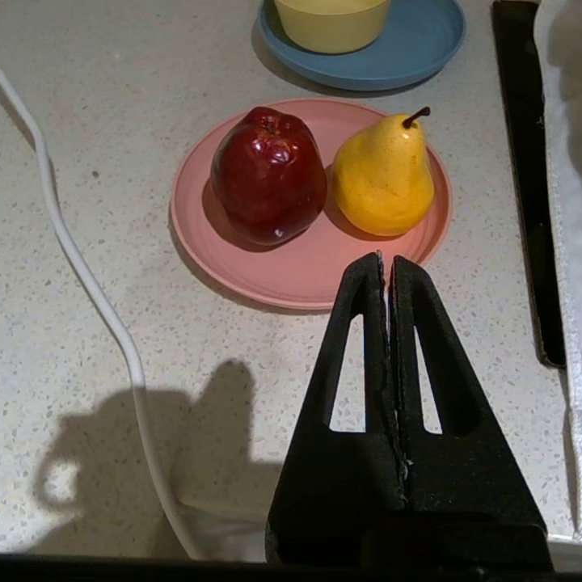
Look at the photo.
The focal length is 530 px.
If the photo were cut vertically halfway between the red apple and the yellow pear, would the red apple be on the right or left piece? left
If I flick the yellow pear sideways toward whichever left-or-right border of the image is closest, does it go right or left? right
